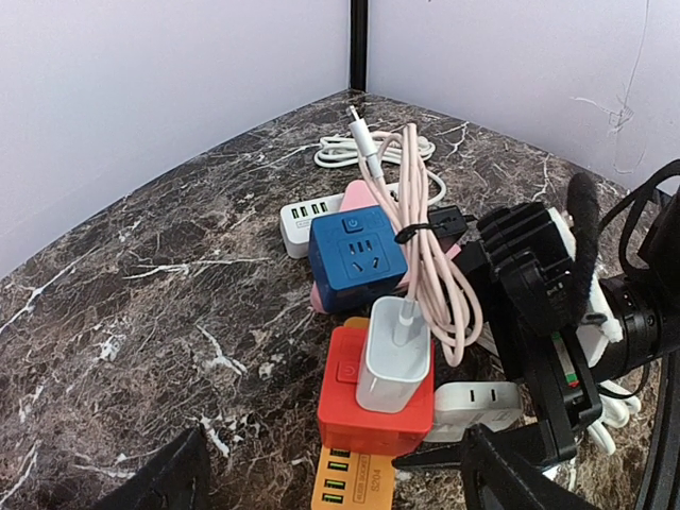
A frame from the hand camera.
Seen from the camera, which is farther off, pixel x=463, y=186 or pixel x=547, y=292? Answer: Pixel x=463, y=186
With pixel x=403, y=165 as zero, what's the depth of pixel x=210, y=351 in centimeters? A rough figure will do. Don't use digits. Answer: Sixteen centimetres
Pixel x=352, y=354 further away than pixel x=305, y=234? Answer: No
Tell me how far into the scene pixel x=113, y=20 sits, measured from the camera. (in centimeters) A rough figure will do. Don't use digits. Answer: Thirty-seven centimetres
